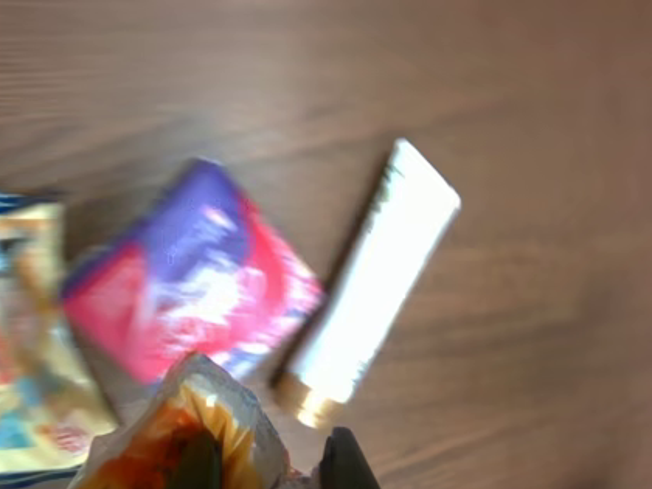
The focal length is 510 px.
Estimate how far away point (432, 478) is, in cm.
43.5
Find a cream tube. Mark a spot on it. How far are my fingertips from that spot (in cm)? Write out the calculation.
Where the fingertips would meet: at (252, 458), depth ≈ 9.5 cm
Cream tube: at (416, 201), depth ≈ 37.3 cm
Forward = object depth - fingertip depth = 37.3 - 9.5 = 27.8 cm
Right of the fingertips ≈ 11.9 cm
Down from the fingertips ≈ -9.2 cm
Distance = sqrt(forward^2 + right^2 + down^2) = sqrt(27.8^2 + 11.9^2 + (-9.2)^2) = 31.6 cm
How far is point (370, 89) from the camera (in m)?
0.38
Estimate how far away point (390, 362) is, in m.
0.41
